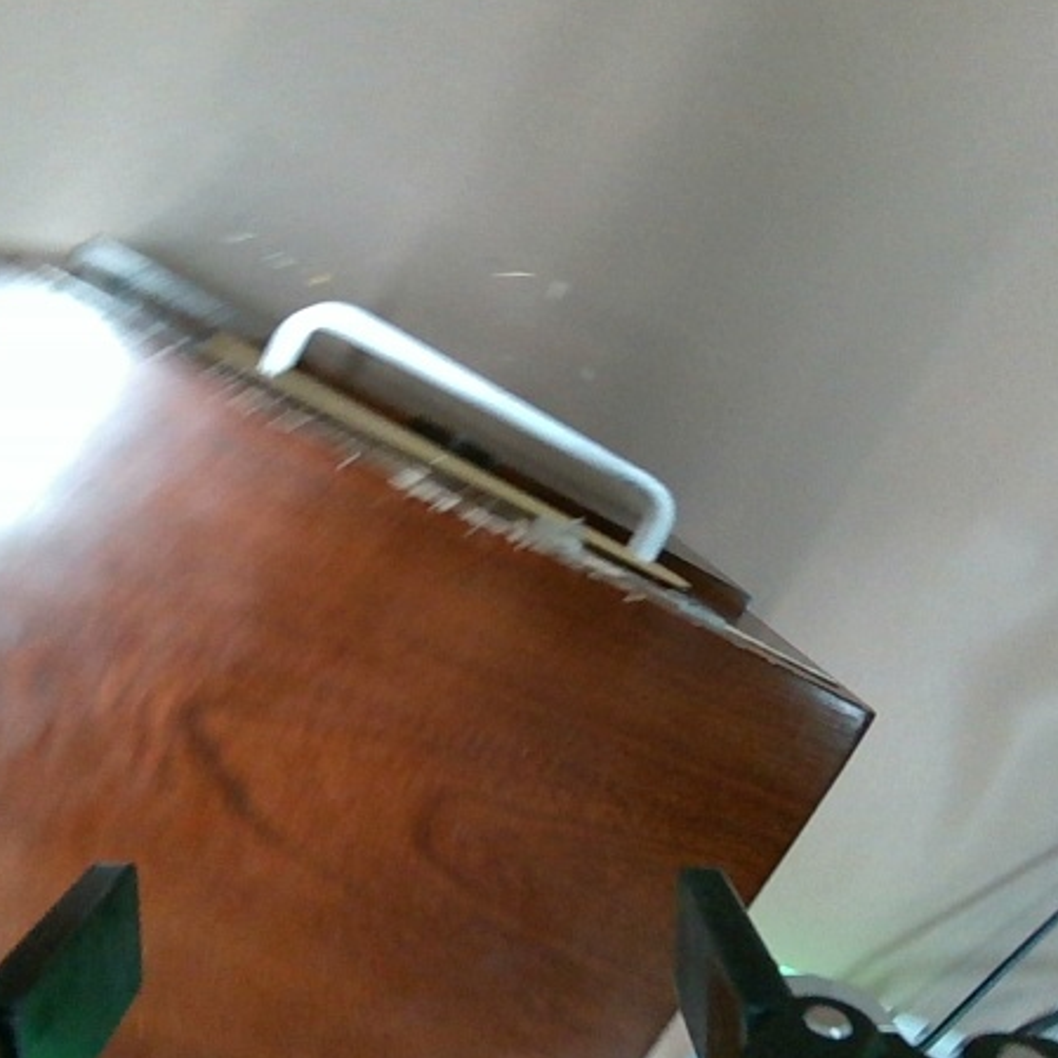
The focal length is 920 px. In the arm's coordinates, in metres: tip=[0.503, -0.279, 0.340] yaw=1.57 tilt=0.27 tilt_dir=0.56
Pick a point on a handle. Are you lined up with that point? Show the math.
Handle: at (347, 321)
Where the gripper would land: (370, 608)
Gap right in the image ≈ 0.000 m
Gap up in the image ≈ 0.085 m
Image right, in the arm's axes = (cos(yaw), sin(yaw)) = (cos(1.57), sin(1.57)) = (0.001, 1.000)
Image up, in the arm's axes = (-sin(yaw), cos(yaw)) = (-1.000, 0.001)
Move = gap right × image right + gap up × image up = 0.000 × (0.001, 1.000) + 0.085 × (-1.000, 0.001) = (-0.085, 0.000) m
Target = tip + move = (0.503, -0.279) + (-0.085, 0.000) = (0.418, -0.279) m
Length of the move = √((-0.085)² + 0.000²) = 0.085 m
Lined up (within 0.02 m)? 0.085 ≥ 0.02, so no
